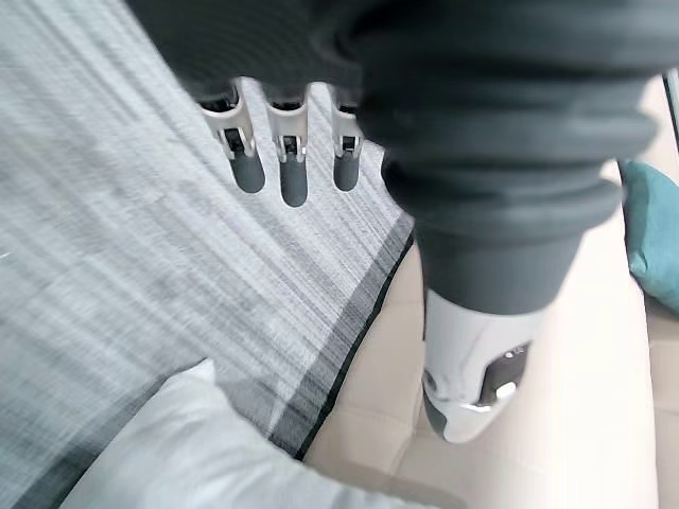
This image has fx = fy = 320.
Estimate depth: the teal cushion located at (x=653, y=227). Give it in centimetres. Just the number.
73.3
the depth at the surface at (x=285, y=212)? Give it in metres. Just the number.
0.553
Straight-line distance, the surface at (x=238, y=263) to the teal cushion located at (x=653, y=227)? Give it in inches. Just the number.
35.5
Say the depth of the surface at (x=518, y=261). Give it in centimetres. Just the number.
6.1
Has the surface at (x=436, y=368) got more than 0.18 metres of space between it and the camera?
No
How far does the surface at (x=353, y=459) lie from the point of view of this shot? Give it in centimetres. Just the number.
38.4
